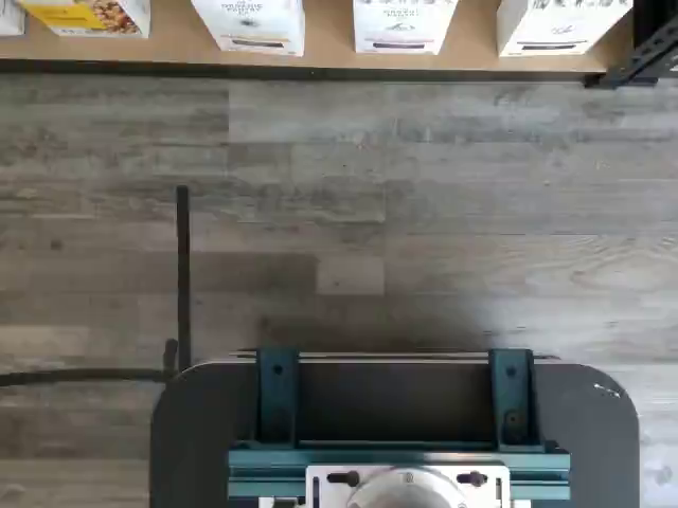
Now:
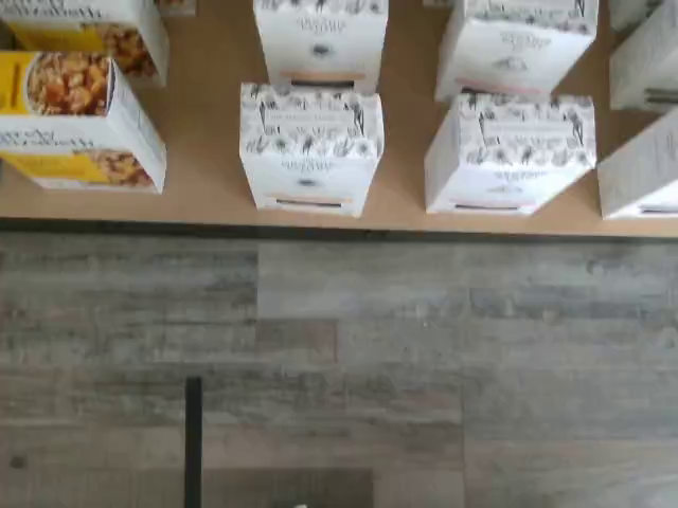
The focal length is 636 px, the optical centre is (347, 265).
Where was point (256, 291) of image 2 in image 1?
[228, 121]
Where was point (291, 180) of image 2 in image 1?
[235, 20]
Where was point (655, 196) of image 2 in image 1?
[521, 31]
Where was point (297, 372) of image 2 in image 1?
[259, 183]
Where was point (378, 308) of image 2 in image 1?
[323, 134]
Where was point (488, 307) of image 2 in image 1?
[411, 133]
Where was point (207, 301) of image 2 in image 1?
[190, 128]
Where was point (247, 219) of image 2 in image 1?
[213, 59]
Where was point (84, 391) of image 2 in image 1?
[101, 194]
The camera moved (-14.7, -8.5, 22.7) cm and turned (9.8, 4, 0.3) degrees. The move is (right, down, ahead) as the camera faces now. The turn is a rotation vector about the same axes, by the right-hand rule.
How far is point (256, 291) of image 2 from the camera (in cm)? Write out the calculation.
Match in image 1: (228, 121)
Lens distortion: small
With the camera's turn undone = (228, 121) rotated by (-9.8, -4, -0.3) degrees = (184, 232)
Disparity in x = 184 − 256 = -72 px
Pixels from centre = 184 − 347 = -163 px
Depth = (focal length × move right − pixels from centre × move ahead) ÷ disparity = (636 × (-14.7) − (-163) × 22.7) ÷ (-72) = (-9349.2 − (-3700.1)) ÷ (-72) = -5649.1 ÷ (-72) = 78.5 cm
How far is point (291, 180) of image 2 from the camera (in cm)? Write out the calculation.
Match in image 1: (235, 20)
Lens distortion: small
With the camera's turn undone = (235, 20) rotated by (-9.8, -4, -0.3) degrees = (194, 136)
Disparity in x = 194 − 291 = -97 px
Pixels from centre = 194 − 347 = -153 px
Depth = (focal length × move right − pixels from centre × move ahead) ÷ disparity = (636 × (-14.7) − (-153) × 22.7) ÷ (-97) = (-9349.2 − (-3473.1)) ÷ (-97) = -5876.1 ÷ (-97) = 60.6 cm
